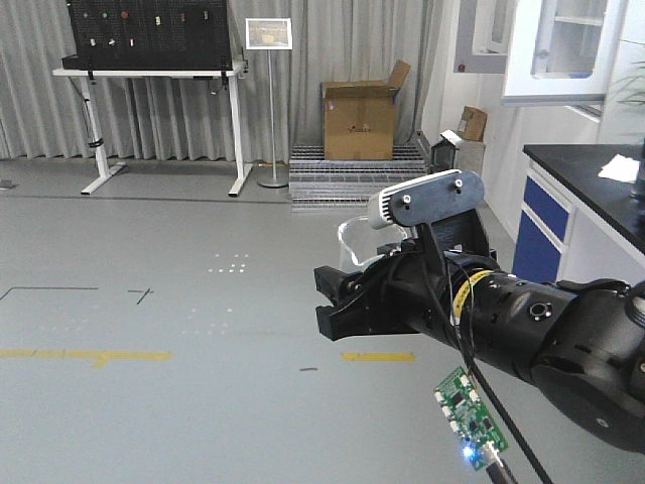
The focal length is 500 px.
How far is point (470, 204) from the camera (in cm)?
33.4
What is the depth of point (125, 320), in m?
2.26
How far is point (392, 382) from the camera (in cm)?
186.3
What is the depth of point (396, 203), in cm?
30.7
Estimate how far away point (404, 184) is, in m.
0.32
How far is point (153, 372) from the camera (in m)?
1.94
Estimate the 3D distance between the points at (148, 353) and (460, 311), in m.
1.94
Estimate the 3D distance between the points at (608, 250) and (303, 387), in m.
1.17
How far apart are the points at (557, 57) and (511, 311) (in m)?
2.88
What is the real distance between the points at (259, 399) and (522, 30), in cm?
164.1
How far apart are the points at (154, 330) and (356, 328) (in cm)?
197.0
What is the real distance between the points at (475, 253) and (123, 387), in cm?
182.6
